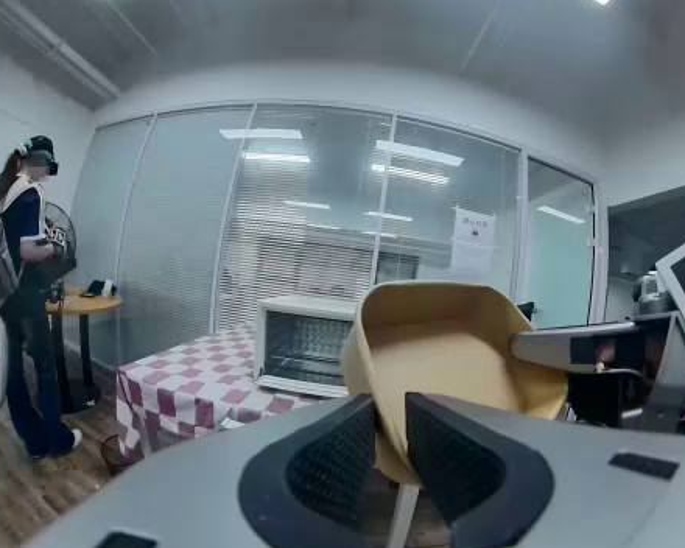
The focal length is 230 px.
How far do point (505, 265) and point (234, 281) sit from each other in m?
1.947

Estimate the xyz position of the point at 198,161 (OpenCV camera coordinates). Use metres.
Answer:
(-1.168, -0.881, 1.672)

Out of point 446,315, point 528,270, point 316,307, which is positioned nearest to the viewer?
point 446,315

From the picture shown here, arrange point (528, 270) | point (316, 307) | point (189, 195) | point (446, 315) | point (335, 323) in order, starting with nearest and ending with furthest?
point (446, 315) → point (316, 307) → point (335, 323) → point (528, 270) → point (189, 195)

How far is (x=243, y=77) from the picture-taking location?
1672 mm

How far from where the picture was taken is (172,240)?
1659mm

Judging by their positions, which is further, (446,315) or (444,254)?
(444,254)

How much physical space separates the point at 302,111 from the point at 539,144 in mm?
2000

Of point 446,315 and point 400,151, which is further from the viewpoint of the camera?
point 400,151

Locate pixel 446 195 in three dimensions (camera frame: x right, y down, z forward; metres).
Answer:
(0.720, -0.565, 1.505)

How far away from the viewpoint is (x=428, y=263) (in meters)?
1.505

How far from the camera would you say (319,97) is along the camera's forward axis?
160.7cm

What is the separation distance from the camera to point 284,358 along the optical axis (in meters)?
0.839

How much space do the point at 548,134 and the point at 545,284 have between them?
54.06 inches

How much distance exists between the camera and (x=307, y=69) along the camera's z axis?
5.339 feet

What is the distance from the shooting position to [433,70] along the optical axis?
5.018 ft

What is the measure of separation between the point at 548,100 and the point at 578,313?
206.8 cm

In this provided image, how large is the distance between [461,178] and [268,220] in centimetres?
141.6

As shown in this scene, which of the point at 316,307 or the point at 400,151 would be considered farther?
the point at 400,151

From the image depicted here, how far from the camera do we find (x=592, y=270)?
4.556ft

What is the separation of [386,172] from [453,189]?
1.640 ft

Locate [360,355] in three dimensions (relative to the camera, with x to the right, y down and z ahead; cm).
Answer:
(0.8, 4.1, 11.5)

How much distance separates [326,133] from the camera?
62.91 inches
